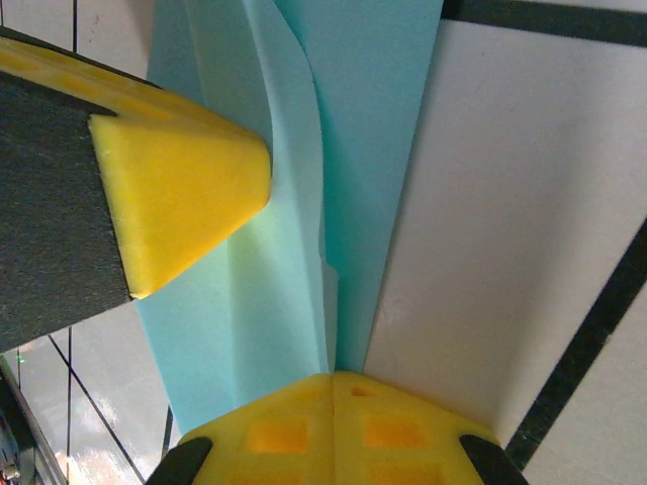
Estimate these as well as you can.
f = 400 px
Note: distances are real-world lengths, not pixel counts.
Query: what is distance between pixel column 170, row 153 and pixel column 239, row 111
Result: approx 34 mm
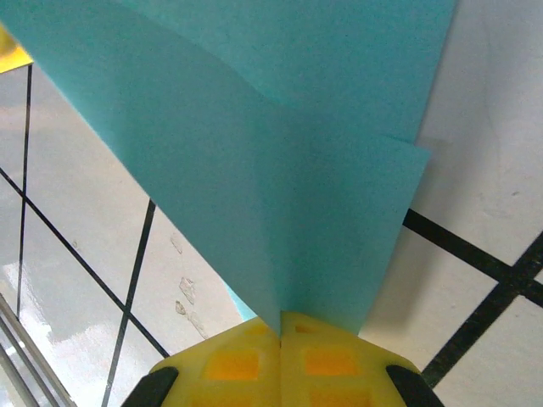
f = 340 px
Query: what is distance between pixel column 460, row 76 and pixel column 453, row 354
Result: approx 58 mm
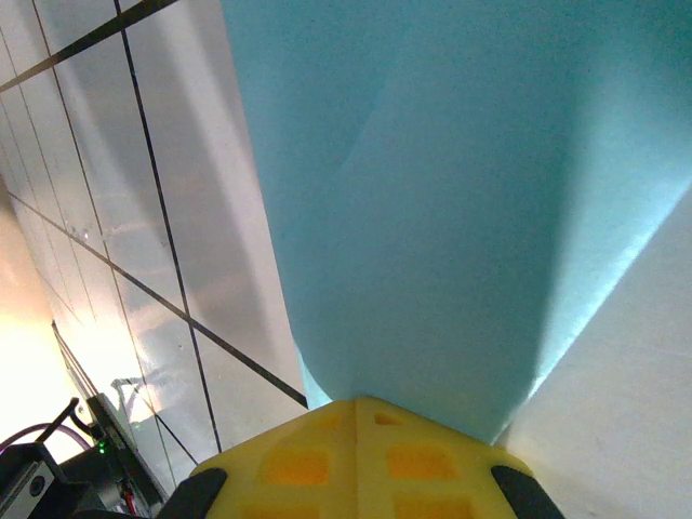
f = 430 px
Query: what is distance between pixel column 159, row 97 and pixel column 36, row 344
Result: approx 672 mm
